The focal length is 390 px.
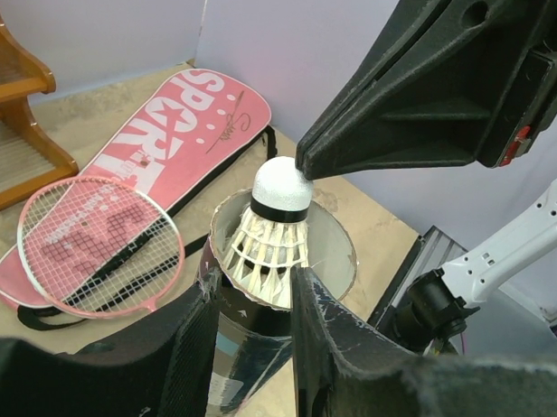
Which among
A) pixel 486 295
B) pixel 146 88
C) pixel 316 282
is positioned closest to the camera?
pixel 316 282

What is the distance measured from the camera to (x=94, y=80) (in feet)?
2.640

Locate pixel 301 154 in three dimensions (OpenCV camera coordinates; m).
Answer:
(0.009, -0.022, 0.156)

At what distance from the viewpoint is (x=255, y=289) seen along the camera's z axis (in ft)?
0.489

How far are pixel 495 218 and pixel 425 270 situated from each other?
0.590ft

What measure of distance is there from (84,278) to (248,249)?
1.393 feet

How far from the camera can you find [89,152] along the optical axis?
683 millimetres

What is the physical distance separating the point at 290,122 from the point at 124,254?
1.783ft

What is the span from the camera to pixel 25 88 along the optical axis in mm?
511

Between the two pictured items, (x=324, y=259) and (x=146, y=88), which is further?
(x=146, y=88)

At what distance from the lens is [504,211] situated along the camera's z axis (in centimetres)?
75.1

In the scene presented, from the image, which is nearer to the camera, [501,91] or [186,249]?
[501,91]

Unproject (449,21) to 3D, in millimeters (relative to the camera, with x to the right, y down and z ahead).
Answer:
(61, -66, 135)

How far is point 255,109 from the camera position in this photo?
90.7 cm

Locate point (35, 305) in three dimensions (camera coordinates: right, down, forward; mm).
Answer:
(-290, 116, 465)

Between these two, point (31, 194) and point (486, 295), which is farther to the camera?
point (31, 194)

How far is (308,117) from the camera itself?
2.976ft

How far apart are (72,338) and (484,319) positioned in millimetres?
680

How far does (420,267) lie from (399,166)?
64.5 cm

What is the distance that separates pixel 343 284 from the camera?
0.542 feet

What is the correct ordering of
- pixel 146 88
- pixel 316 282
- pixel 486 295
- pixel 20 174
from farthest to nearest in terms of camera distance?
pixel 146 88 → pixel 20 174 → pixel 486 295 → pixel 316 282

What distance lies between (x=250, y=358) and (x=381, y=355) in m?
0.105

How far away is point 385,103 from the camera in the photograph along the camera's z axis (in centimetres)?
14.7
